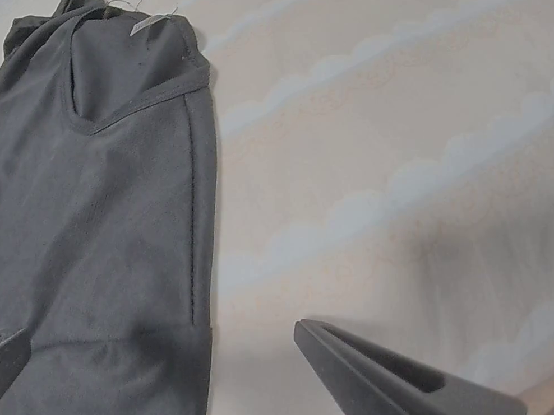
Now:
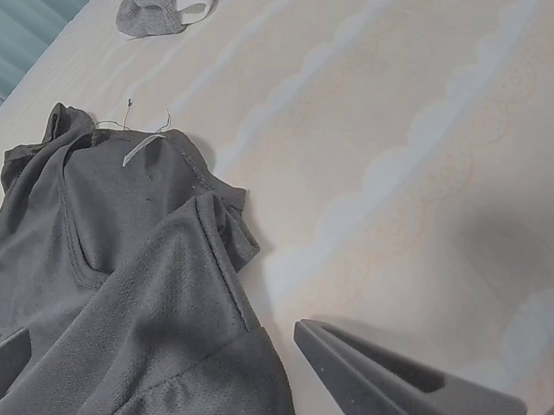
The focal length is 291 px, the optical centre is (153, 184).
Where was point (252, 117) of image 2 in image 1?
[243, 19]
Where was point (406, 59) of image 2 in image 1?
[374, 5]
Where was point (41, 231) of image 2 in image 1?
[36, 88]
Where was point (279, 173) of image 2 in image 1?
[251, 57]
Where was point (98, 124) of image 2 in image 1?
[112, 3]
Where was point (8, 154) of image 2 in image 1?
[16, 22]
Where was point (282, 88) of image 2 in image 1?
[273, 4]
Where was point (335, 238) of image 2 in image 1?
[279, 101]
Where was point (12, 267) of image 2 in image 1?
[1, 118]
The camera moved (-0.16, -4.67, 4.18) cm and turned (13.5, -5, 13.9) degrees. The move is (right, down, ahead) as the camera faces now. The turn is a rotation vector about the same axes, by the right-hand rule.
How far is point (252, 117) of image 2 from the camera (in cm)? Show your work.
In image 1: (243, 19)
Lens distortion: too large to triangulate
Estimated depth ≈ 16.3 cm
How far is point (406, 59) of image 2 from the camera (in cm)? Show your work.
In image 1: (374, 5)
Lens distortion: too large to triangulate
Estimated depth ≈ 10.7 cm
